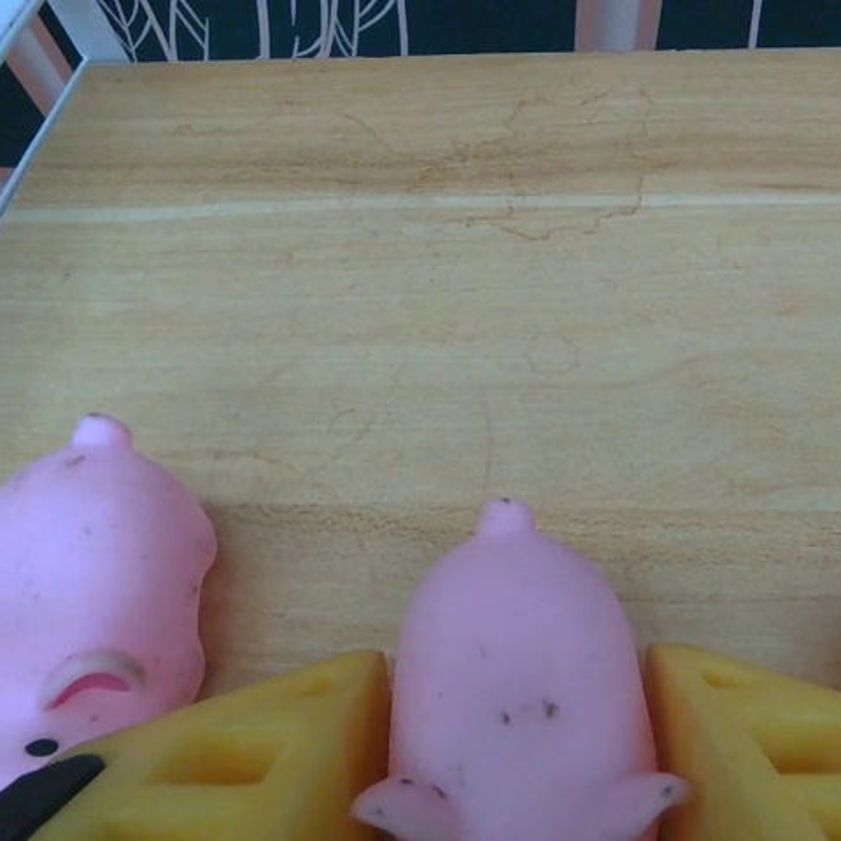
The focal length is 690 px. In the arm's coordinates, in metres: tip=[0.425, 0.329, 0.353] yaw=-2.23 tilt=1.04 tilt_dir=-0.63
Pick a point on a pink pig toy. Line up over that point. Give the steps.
Pink pig toy: pixel (521, 727)
Where the gripper would land: (514, 683)
Error right in the image: about 0.002 m
Error up in the image: about -0.009 m
Image right, in the arm's axes = (cos(yaw), sin(yaw)) = (cos(-2.23), sin(-2.23)) = (-0.612, -0.790)
Image up, in the arm's axes = (-sin(yaw), cos(yaw)) = (0.790, -0.612)
Move = error right * image right + error up * image up = 0.002 * (-0.612, -0.790) + (-0.009) * (0.790, -0.612) = (-0.008, 0.004) m
New position = tip + move = (0.425, 0.329) + (-0.008, 0.004) = (0.417, 0.333) m
Length of the move = sqrt((-0.008)^2 + 0.004^2) = 0.009 m
Lined up before the move (within 0.02 m)? 0.009 < 0.02, so yes
